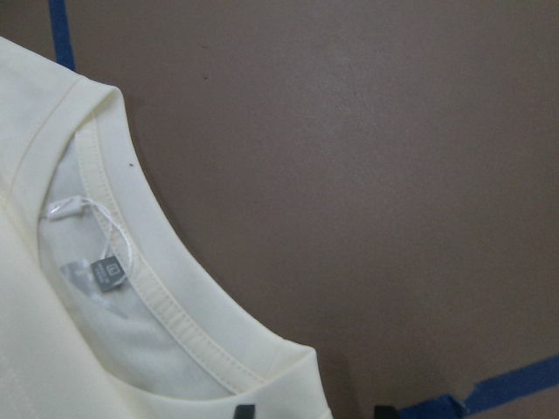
- At what distance from the camera does the spot at pixel (476, 342) appear? Round it.
- about 7 inches
- At what distance from the camera does the spot at pixel (466, 70) appear? Round it.
- about 8 inches
- At what distance from the camera does the spot at pixel (212, 338) appear? Round it.
- about 7 inches
